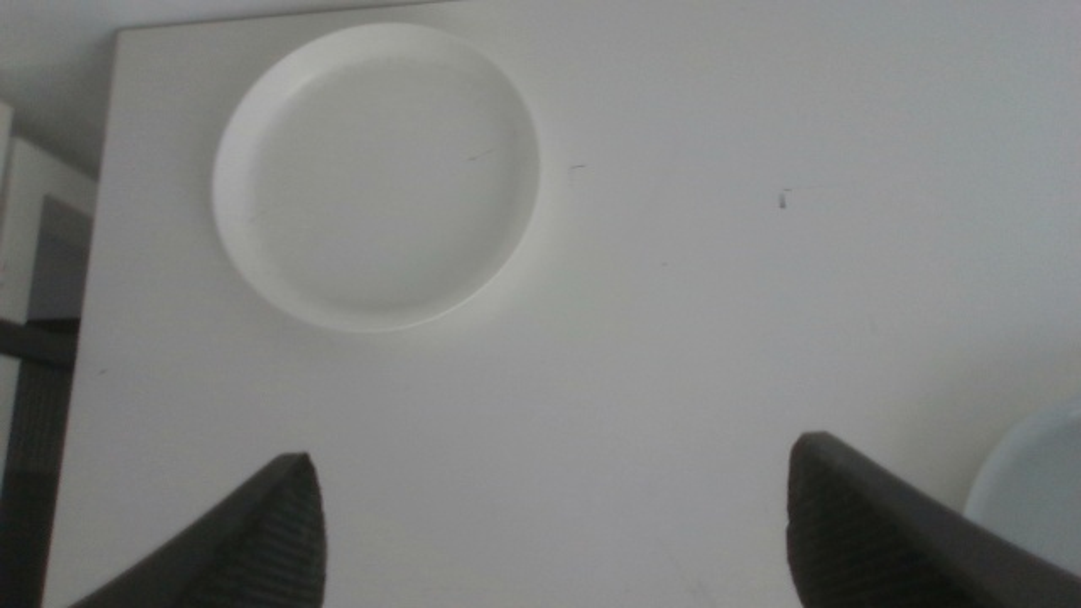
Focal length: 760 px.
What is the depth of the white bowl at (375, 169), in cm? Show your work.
Actual size ~ 18.6 cm
Opposite edges: (260, 293), (491, 63)
Apparent size = sqrt((491 - 260)**2 + (293 - 63)**2) = 326 px
Distance = focal length * actual size / apparent size = 760 * 18.6 / 326 = 43.4 cm
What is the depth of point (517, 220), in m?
0.42
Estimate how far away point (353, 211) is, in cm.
43.9
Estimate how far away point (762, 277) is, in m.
0.40
